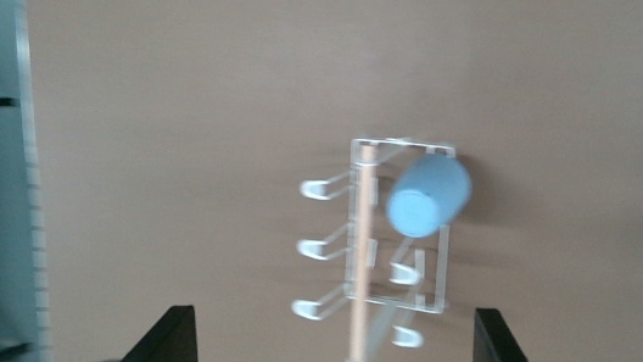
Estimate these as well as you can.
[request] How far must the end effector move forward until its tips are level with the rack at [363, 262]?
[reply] 317 mm
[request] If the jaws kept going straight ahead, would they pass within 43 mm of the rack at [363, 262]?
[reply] no
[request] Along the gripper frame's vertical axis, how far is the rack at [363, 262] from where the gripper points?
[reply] 74 mm down
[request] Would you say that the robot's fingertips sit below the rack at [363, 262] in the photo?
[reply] yes
